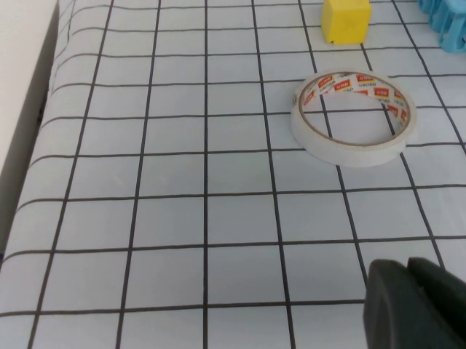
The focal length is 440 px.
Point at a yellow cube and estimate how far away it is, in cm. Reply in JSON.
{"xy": [345, 17], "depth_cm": 41.8}
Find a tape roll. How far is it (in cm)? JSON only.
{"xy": [336, 152], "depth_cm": 33.2}
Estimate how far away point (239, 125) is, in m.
0.369
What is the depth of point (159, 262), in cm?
28.8
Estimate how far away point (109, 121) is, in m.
0.372
